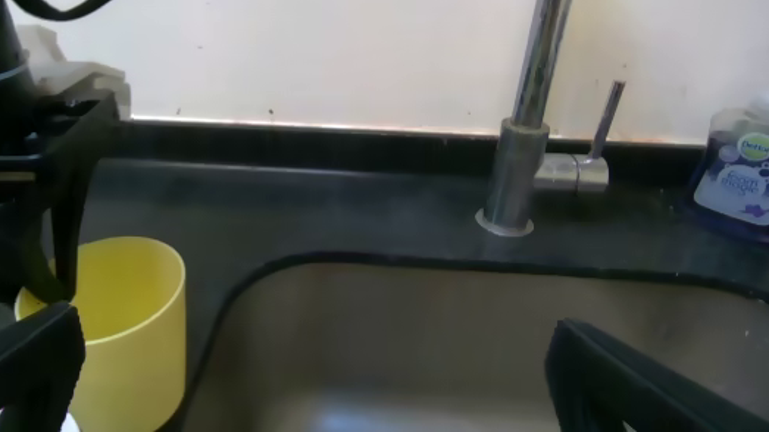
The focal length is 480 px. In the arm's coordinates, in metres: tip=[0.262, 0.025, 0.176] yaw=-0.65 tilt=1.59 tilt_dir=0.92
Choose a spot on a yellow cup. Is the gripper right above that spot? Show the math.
Yellow cup: pixel (131, 268)
Where the gripper would land: below the image
Gap right in the image ≈ -0.104 m
Gap up in the image ≈ 0.129 m
Image right, in the arm's axes = (cos(yaw), sin(yaw)) = (cos(-0.65), sin(-0.65)) = (0.796, -0.605)
Image up, in the arm's axes = (-sin(yaw), cos(yaw)) = (0.605, 0.796)
Move = gap right · image right + gap up · image up = -0.104 · (0.796, -0.605) + 0.129 · (0.605, 0.796) = (-0.005, 0.166) m
New position = tip + move = (0.262, 0.025) + (-0.005, 0.166) = (0.257, 0.191) m
Distance to move = √((-0.005)² + 0.166²) = 0.166 m
Lined up (within 0.02 m)? 0.166 ≥ 0.02, so no
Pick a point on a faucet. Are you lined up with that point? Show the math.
Faucet: pixel (525, 169)
Where the gripper would land: below the image
Gap right in the image ≈ 0.156 m
Gap up in the image ≈ 0.268 m
Image right, in the arm's axes = (cos(yaw), sin(yaw)) = (cos(-0.65), sin(-0.65)) = (0.796, -0.605)
Image up, in the arm's axes = (-sin(yaw), cos(yaw)) = (0.605, 0.796)
Move = gap right · image right + gap up · image up = 0.156 · (0.796, -0.605) + 0.268 · (0.605, 0.796) = (0.286, 0.119) m
New position = tip + move = (0.262, 0.025) + (0.286, 0.119) = (0.548, 0.144) m
Distance to move = √(0.286² + 0.119²) = 0.310 m
Lined up (within 0.02 m)? 0.310 ≥ 0.02, so no
